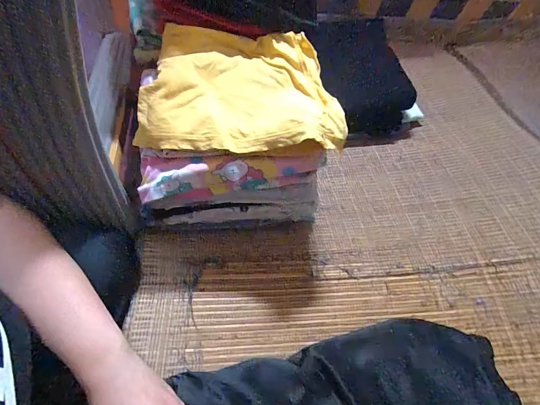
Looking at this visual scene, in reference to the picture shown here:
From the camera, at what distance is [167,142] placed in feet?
1.20

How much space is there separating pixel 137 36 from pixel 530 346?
2.307 ft

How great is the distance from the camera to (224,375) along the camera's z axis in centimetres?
39.6

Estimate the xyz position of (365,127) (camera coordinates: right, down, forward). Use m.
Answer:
(0.188, -0.150, 0.644)

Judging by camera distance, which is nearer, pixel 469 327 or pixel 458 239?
pixel 469 327

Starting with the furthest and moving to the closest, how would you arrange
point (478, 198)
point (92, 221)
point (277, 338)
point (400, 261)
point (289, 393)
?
point (478, 198)
point (400, 261)
point (277, 338)
point (289, 393)
point (92, 221)

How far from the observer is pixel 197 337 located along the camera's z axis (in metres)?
0.43

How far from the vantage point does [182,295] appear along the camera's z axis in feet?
1.48

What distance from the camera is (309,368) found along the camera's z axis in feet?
1.41

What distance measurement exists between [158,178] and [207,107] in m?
0.11

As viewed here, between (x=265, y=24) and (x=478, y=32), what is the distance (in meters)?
0.58

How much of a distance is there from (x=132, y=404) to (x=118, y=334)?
0.204ft

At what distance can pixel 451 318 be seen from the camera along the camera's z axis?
19.44 inches

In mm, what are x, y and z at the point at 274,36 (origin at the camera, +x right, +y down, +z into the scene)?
(6, -241, 450)

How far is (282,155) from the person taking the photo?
406 millimetres

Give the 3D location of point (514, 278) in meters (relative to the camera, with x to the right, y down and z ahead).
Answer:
(0.364, 0.112, 0.521)

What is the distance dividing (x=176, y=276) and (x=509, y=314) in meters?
0.48

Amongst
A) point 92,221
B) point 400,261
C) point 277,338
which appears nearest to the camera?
point 92,221

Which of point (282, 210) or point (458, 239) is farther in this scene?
point (458, 239)

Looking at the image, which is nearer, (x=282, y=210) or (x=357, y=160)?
(x=282, y=210)

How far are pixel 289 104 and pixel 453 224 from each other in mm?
360

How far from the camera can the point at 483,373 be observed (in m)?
0.46

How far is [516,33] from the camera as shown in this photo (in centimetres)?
83.9
